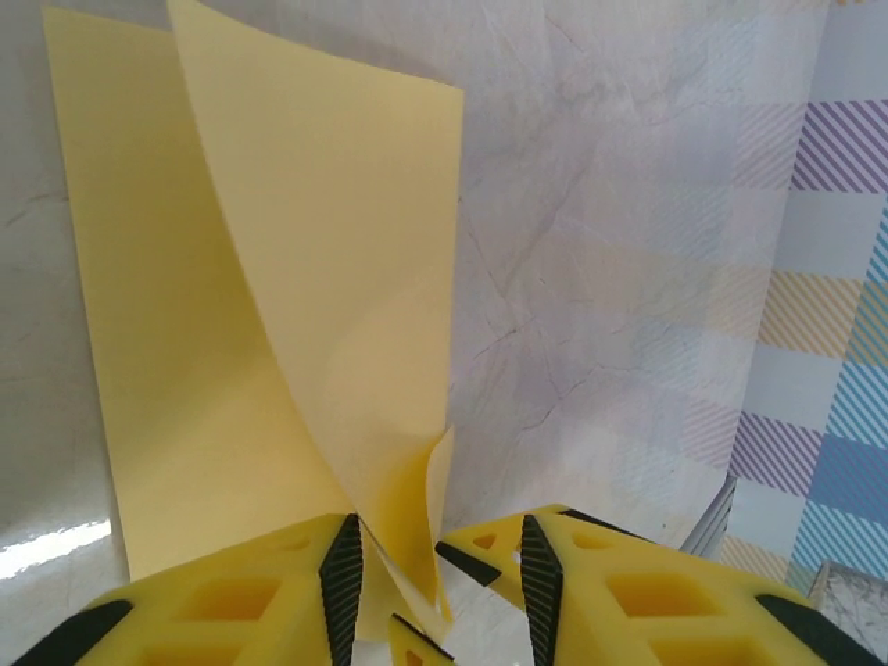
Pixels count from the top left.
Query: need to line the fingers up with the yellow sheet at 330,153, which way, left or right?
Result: Relative to the end effector, the yellow sheet at 330,153 falls on the left.
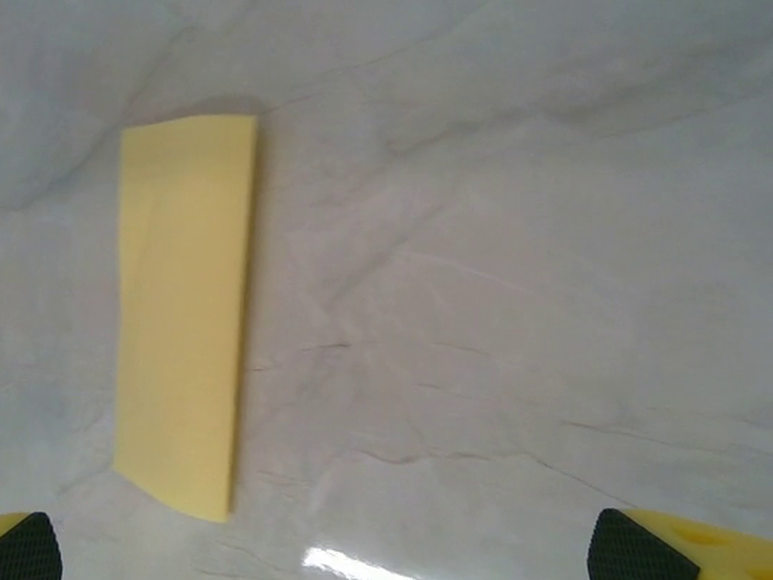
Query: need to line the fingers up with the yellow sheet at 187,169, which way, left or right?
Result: Relative to the end effector, the yellow sheet at 187,169 falls on the left.
